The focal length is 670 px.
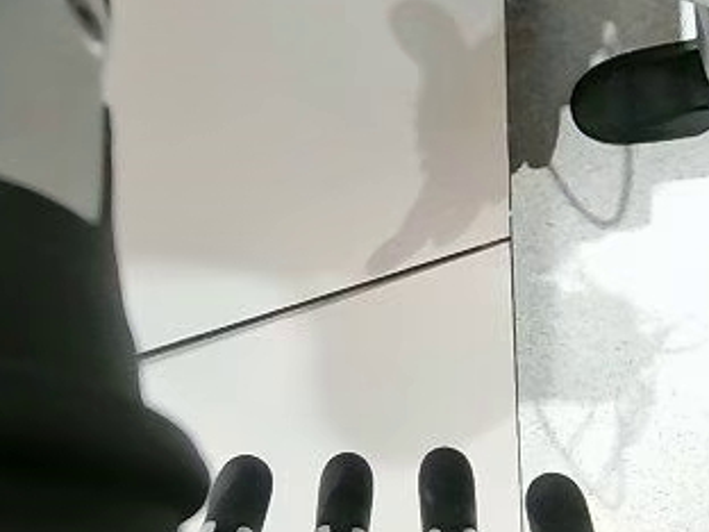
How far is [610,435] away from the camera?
59.5 cm

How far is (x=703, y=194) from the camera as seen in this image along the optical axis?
22.19 inches

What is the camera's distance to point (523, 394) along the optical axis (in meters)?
0.627

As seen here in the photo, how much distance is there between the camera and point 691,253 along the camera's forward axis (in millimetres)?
567

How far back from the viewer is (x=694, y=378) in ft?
1.857

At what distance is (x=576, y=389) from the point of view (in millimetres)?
607

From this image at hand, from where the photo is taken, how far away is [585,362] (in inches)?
23.77

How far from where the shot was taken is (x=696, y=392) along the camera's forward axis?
1.857 ft

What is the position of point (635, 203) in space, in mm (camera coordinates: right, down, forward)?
(238, -51, 586)

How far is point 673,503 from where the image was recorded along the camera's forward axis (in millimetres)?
573
